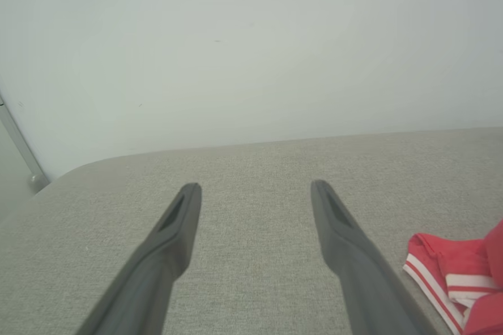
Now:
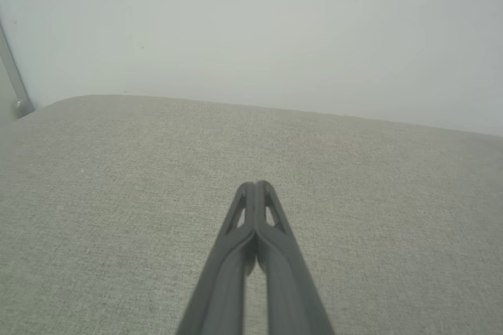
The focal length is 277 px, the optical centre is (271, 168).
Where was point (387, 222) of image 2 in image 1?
[406, 255]
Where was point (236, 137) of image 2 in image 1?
[236, 184]
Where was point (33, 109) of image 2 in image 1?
[48, 182]
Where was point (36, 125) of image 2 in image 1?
[44, 205]
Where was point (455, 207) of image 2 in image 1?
[479, 223]
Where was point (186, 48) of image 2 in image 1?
[180, 98]
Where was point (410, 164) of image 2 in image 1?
[422, 180]
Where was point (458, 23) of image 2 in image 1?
[444, 21]
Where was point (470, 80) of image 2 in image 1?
[470, 73]
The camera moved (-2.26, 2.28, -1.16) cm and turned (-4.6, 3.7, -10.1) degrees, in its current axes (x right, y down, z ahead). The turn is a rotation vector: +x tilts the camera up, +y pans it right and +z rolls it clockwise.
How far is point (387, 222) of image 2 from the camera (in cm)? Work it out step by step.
Match in image 1: (406, 255)
Lens distortion: small
With the camera's turn undone = (406, 255) rotated by (4.6, -3.7, 10.1) degrees = (367, 249)
Shift in y = 249 − 222 = 27 px
Pixels from centre = 249 − 168 = 81 px
Depth = (focal length × move down − pixels from centre × move ahead) ÷ shift = (277 × 2.28 − 81 × (-1.16)) ÷ 27 = (631.56 − (-93.96)) ÷ 27 = 725.52 ÷ 27 = 26.9 cm
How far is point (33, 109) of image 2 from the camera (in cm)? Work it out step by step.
Match in image 1: (48, 182)
Lens distortion: too large to triangulate
Estimated depth ≈ 74.1 cm
